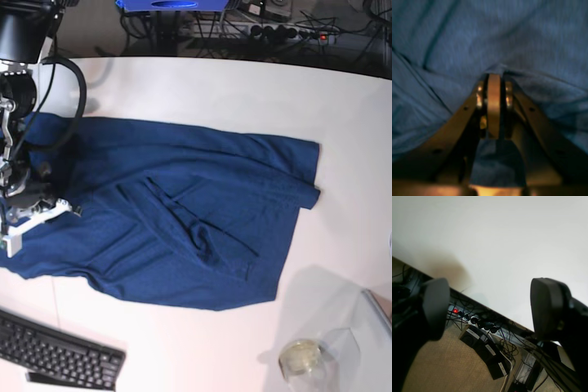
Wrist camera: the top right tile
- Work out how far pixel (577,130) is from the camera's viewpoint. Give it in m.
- 0.166 m.
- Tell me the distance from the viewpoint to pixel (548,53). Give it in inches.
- 6.4 in.
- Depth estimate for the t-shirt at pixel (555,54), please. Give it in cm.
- 16.1 cm.
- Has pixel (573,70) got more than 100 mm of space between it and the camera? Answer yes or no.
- Yes.
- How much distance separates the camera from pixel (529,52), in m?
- 0.172 m.
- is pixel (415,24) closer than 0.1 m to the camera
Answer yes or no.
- No.
